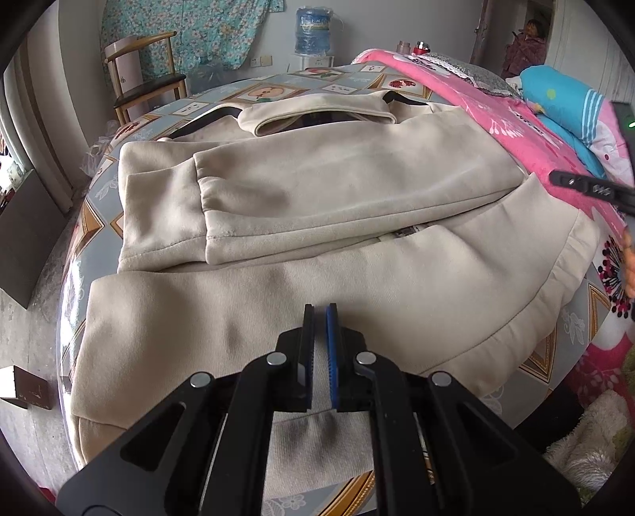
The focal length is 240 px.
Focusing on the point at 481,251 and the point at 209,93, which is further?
the point at 209,93

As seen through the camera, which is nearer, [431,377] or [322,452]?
[431,377]

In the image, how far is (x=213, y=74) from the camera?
47.11 inches

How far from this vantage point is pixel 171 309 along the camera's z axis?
0.115 meters

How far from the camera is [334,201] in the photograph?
0.184 meters

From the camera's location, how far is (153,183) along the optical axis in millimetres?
167

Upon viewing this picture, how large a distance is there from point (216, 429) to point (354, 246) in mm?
130

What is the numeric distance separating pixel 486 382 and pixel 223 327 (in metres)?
0.157

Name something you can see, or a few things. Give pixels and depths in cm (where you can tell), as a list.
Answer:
- bed cover (261, 91): 38.5 cm
- water jug (311, 32)

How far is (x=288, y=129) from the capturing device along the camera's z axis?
25.3cm

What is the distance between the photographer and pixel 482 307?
5.17 inches

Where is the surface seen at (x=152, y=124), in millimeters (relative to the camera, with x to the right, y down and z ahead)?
(-303, -243, 321)

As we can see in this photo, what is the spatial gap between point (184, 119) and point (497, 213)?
460 millimetres

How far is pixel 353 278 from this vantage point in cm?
14.0

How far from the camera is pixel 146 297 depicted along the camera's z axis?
112 mm

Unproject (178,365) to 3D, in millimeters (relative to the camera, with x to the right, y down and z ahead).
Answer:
(-73, 57, 104)

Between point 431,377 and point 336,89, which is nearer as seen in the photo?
point 431,377

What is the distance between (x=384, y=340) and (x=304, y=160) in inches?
6.79
